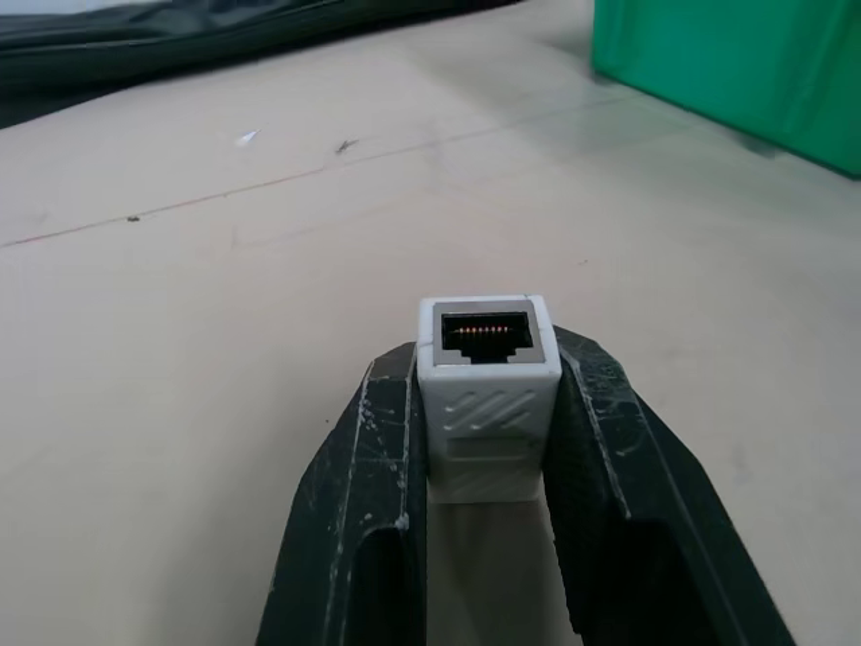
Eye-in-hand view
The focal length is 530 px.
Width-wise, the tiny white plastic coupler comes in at 1.9 centimeters.
